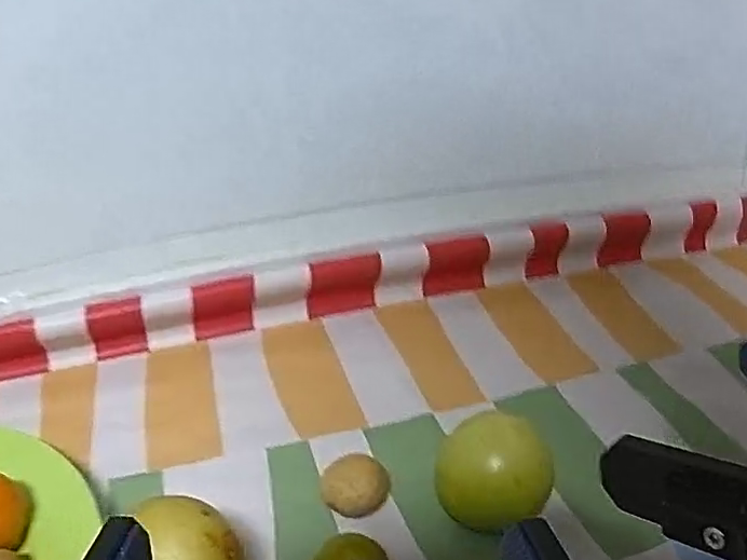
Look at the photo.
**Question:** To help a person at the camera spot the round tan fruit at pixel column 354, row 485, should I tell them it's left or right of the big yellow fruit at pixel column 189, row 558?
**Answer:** right

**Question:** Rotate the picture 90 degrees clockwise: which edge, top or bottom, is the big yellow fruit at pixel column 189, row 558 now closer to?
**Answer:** top

